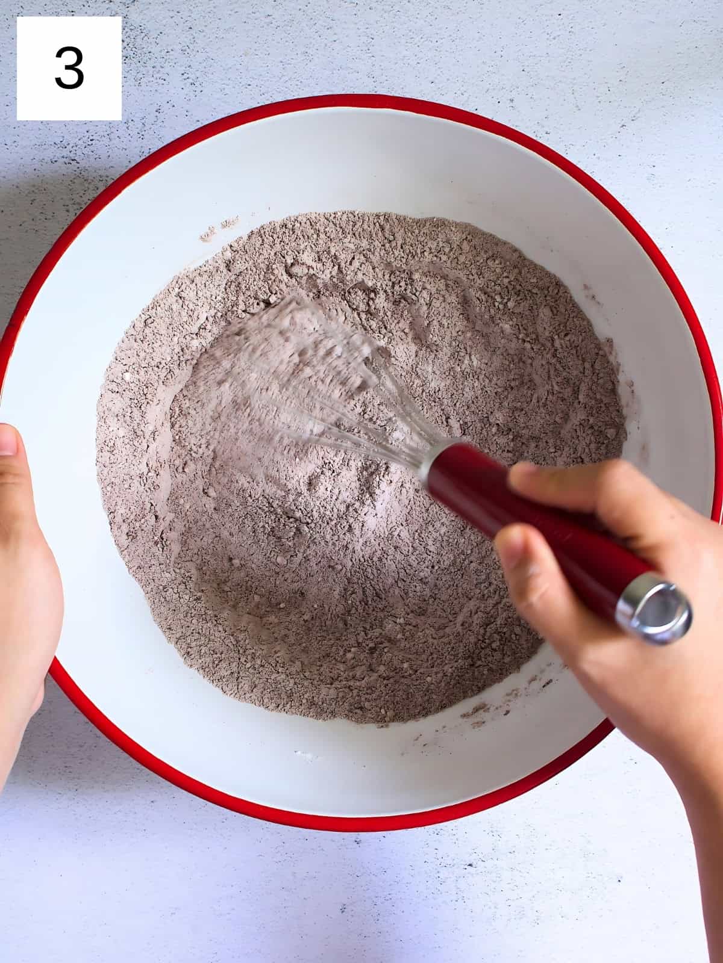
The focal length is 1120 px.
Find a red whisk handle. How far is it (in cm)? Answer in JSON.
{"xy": [567, 540], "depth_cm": 40.6}
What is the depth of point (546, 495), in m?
0.428
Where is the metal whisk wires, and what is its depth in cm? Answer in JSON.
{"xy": [334, 385], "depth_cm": 55.3}
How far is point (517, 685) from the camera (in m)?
0.549
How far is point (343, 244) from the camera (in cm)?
55.0
